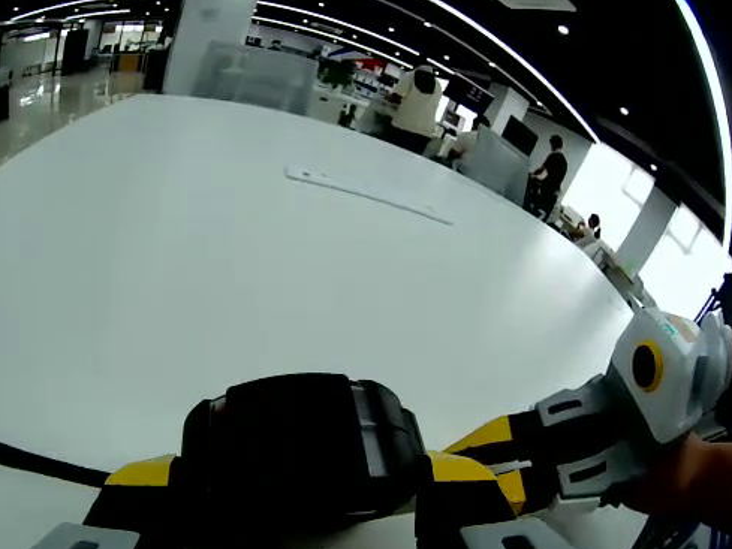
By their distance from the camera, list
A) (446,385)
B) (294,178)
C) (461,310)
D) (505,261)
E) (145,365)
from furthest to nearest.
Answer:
(505,261)
(294,178)
(461,310)
(446,385)
(145,365)

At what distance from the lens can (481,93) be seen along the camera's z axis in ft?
15.491

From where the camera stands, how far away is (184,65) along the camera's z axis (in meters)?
2.944

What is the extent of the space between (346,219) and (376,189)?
150 mm

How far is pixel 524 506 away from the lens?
4.66 inches

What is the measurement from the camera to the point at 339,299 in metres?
0.247

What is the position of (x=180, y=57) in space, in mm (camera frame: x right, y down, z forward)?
(-2194, -2901, 2880)

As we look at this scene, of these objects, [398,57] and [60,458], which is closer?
[60,458]

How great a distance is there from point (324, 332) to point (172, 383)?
10.6 cm

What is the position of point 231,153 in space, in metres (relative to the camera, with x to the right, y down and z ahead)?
(-0.186, -0.179, 0.406)

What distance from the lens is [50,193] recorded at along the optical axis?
0.645 ft

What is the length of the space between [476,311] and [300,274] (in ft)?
0.622

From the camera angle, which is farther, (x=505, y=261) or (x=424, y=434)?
(x=505, y=261)

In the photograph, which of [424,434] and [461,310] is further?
[461,310]

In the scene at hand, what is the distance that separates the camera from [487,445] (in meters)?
0.160

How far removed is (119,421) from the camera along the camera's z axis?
108 mm

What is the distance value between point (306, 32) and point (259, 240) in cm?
620.3

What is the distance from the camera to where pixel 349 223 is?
1.179 ft

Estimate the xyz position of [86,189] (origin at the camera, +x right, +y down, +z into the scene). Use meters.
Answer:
(-0.280, -0.098, 0.226)

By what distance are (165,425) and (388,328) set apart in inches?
6.79

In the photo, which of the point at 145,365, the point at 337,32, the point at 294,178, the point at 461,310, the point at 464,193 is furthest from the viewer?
the point at 337,32

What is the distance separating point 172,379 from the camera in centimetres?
14.0

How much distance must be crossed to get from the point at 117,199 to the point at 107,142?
19.7 centimetres
